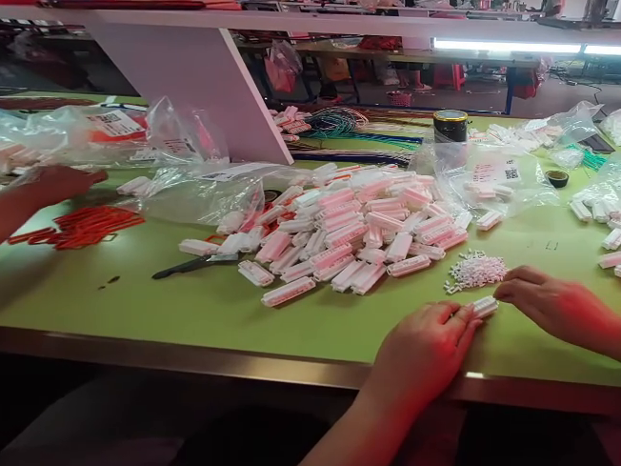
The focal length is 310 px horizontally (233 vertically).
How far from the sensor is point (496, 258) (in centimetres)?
39.4

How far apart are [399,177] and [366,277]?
0.680ft

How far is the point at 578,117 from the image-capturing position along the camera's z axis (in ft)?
1.59

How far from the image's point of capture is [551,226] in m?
0.41

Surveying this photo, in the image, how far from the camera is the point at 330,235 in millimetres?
467

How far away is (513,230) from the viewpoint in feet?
1.43

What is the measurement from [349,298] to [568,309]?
264 mm

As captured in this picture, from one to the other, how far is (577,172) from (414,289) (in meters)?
0.49

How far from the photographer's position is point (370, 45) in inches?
83.02

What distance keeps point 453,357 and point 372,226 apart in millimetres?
251

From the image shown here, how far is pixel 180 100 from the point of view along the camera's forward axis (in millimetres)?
715

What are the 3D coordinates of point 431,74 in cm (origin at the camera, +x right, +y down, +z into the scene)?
(115.6, -234.6, 311.4)

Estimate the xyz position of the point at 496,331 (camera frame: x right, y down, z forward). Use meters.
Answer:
(0.190, 0.152, 0.319)

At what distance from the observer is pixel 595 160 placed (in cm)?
49.5

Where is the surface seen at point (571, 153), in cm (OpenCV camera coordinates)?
(52.9, -22.4, 50.9)

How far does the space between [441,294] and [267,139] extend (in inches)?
21.56

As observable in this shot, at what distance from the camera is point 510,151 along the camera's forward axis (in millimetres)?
594

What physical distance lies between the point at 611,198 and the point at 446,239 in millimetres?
306
